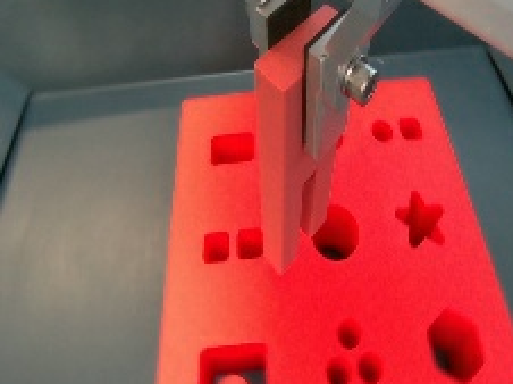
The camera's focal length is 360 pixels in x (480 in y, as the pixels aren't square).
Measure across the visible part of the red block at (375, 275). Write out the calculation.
Physical size ≈ 22.6 cm
Edges: (166, 294), (492, 265)
Size in the image = sqrt((492 - 166)^2 + (294 - 265)^2) = 327 px
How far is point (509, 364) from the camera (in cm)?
21.7
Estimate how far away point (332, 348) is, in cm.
22.3
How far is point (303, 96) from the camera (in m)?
0.13
